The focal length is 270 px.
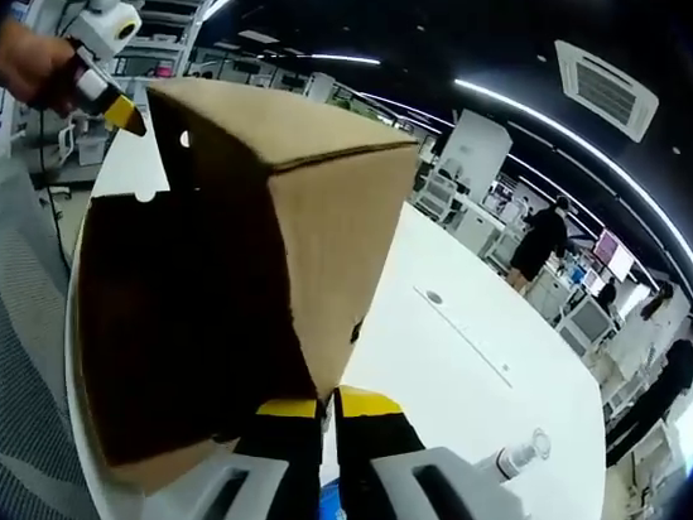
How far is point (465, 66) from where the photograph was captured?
10.147ft

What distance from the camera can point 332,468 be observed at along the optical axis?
0.596 feet

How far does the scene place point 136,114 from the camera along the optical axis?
166mm

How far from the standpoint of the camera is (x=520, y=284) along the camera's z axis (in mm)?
2356

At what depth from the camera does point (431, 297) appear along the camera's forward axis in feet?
1.745

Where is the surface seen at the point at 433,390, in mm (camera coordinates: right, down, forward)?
(120, 173, 313)

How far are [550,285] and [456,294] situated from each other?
2.573 m

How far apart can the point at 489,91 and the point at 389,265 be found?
178.49 inches

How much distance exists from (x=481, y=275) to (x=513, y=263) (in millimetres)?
2091

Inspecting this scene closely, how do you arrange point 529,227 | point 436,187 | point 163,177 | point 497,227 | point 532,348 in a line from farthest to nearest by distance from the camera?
point 436,187
point 497,227
point 529,227
point 532,348
point 163,177

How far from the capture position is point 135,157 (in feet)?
1.728

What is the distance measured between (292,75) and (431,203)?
17.728 feet

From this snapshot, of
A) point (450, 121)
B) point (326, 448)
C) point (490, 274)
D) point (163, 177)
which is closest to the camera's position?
point (326, 448)

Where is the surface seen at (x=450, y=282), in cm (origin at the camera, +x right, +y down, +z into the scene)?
(26.6, 5.4, 64.7)

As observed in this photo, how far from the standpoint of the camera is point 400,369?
32.6 cm

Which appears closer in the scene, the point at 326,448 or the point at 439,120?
the point at 326,448

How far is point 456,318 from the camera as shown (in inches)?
19.76

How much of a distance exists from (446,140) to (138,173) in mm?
6037

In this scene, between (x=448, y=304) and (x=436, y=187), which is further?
(x=436, y=187)

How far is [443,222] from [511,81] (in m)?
2.531

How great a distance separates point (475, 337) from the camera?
474 mm

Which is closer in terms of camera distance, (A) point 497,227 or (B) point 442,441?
(B) point 442,441

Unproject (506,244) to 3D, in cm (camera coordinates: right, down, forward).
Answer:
(191.9, -20.5, 276.8)
